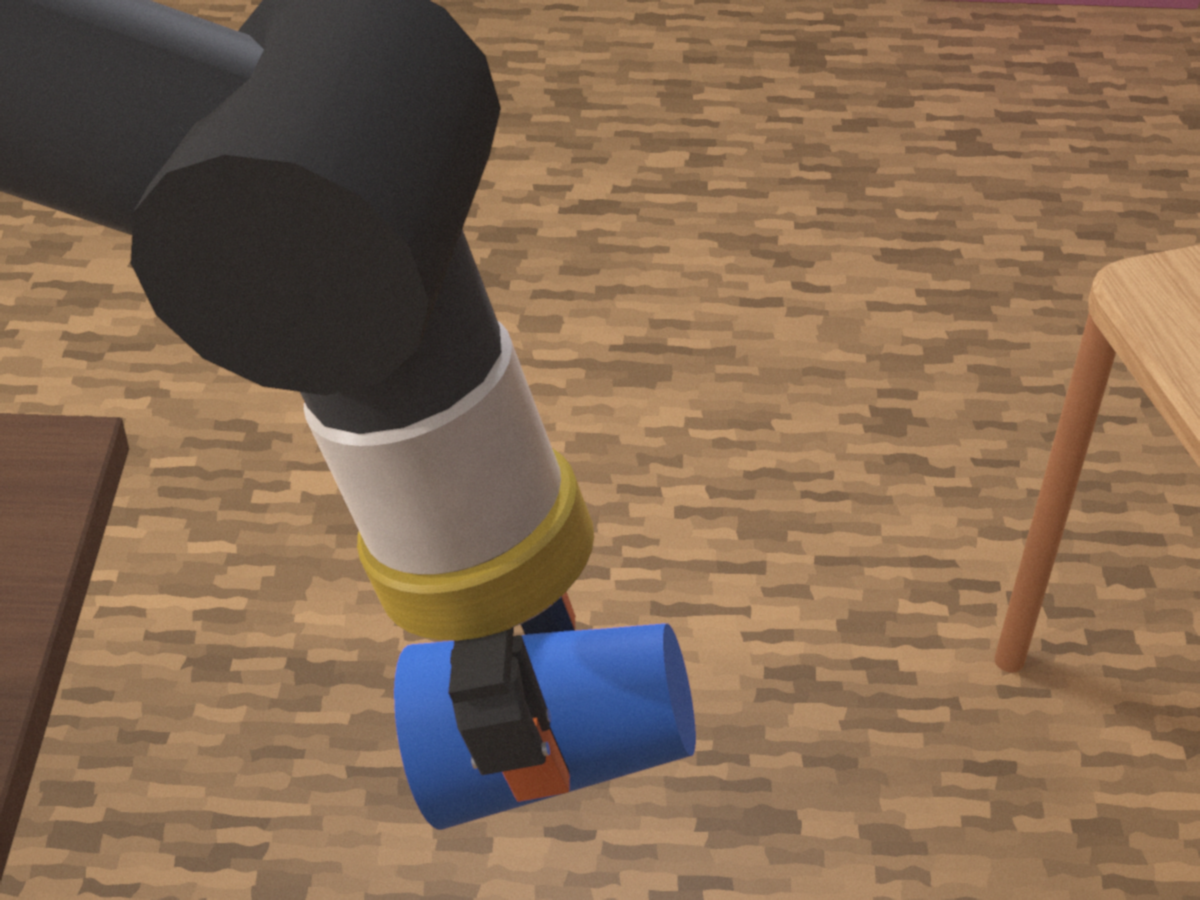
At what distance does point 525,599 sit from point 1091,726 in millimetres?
1183

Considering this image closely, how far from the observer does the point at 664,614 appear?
175.4cm

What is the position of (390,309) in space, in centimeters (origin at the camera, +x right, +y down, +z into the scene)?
(-5.8, -3.9, 51.5)

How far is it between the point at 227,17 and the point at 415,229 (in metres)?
2.07

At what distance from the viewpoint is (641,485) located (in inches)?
73.69

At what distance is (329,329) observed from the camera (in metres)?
0.53

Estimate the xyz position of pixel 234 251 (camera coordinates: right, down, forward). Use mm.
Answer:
(-101, -55, 510)

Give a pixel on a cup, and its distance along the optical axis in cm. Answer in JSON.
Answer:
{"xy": [587, 696], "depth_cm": 65.7}

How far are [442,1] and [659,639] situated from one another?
1.97 meters

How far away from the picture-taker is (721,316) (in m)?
2.06

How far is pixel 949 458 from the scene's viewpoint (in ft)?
6.26

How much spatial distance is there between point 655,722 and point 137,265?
0.25m

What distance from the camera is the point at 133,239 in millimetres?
514

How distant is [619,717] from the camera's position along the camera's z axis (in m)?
0.66

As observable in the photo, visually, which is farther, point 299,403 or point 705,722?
point 299,403

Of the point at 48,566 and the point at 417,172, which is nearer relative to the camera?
the point at 417,172

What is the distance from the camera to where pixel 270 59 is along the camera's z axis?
520 millimetres

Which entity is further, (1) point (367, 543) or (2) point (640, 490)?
(2) point (640, 490)
